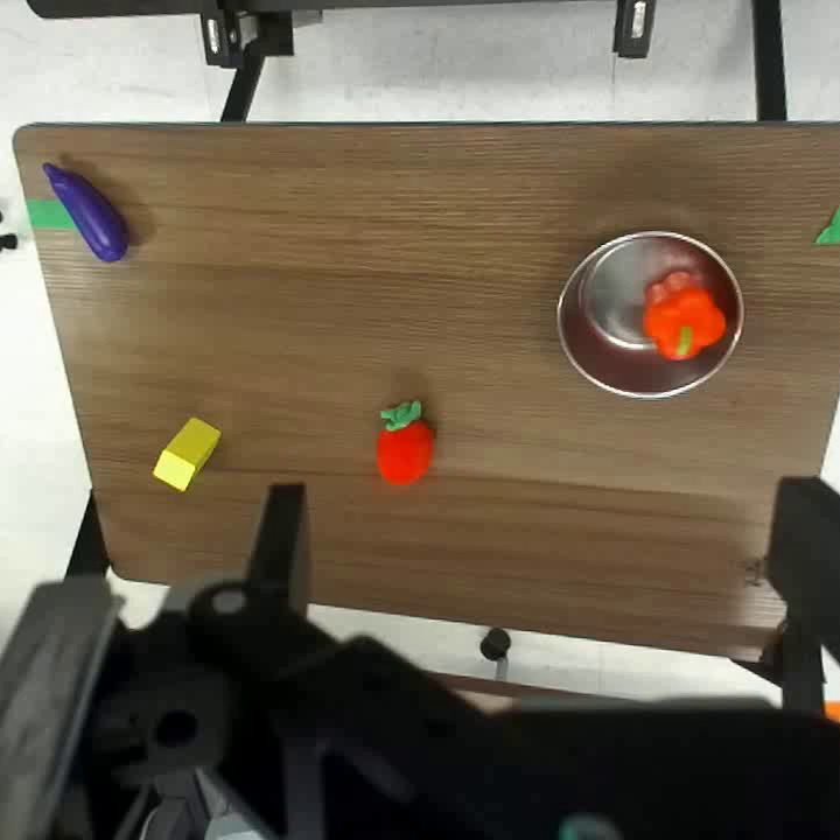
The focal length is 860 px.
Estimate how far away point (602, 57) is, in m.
1.158
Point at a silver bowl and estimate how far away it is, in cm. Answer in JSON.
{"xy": [602, 275], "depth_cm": 60.6}
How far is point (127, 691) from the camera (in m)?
0.109
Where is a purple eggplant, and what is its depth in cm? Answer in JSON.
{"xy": [86, 215], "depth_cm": 65.5}
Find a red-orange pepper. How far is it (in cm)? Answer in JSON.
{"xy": [684, 322], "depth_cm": 55.2}
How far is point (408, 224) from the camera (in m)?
0.630
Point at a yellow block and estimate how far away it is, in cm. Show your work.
Pixel: (187, 454)
Edge pixels: (164, 483), (209, 423)
Size in the image = √((209 − 164)² + (483 − 423)²) = 75 px
Actual size ≈ 6.5 cm
Depth = focal length × actual size / size in the image = 860 × 6.5 / 75 = 74.5 cm
